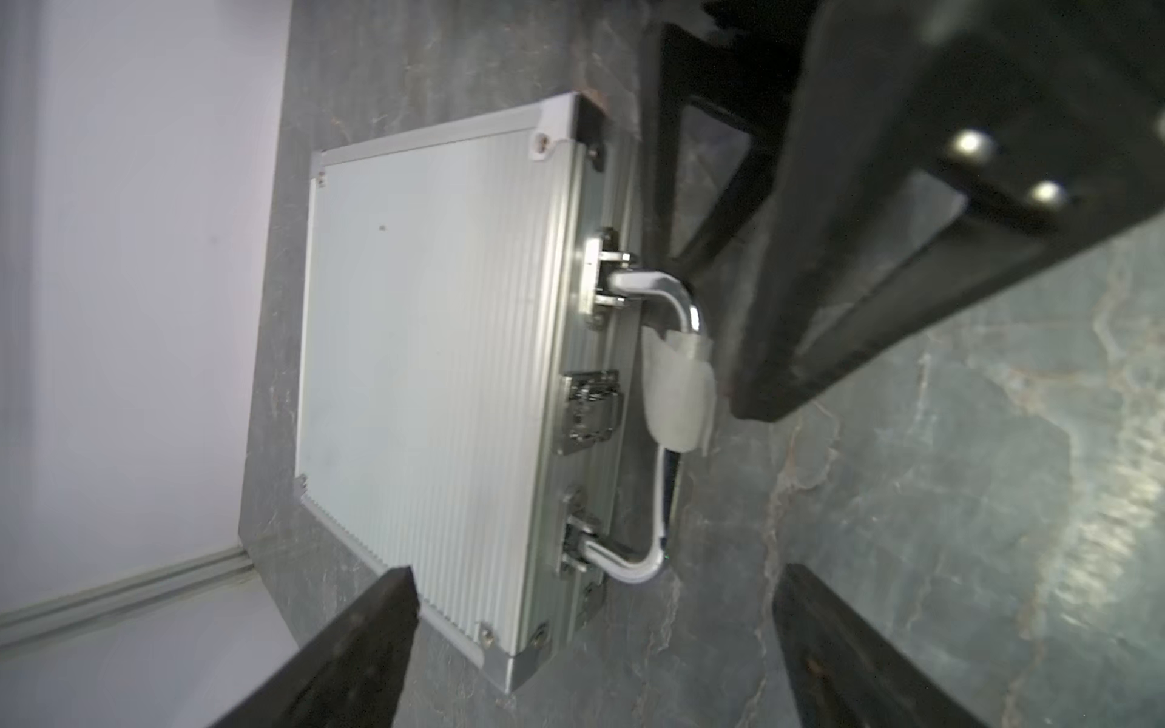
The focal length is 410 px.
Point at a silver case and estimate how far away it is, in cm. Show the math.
Location: (455, 218)
Edges: (457, 646), (484, 116)
Span in pixels = √((484 - 457)² + (646 - 116)²) = 531 px
Physical span ≈ 20.2 cm
Distance from the camera = focal length × physical span / span in pixels = 410 × 20.2 / 531 = 15.6 cm
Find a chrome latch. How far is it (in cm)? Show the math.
Location: (592, 407)
Edges: (589, 446), (592, 371)
Span in pixels = √((592 - 589)² + (446 - 371)²) = 75 px
Physical span ≈ 2.8 cm
Distance from the camera = focal length × physical span / span in pixels = 410 × 2.8 / 75 = 15.3 cm
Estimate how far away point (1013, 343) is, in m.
0.121
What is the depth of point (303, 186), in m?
0.415
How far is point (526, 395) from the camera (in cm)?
14.9
